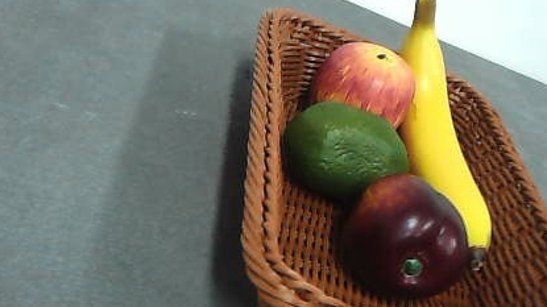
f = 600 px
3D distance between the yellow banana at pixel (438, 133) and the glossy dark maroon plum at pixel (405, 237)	14.0 cm.
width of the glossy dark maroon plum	6.3 cm.
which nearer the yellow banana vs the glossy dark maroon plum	The glossy dark maroon plum.
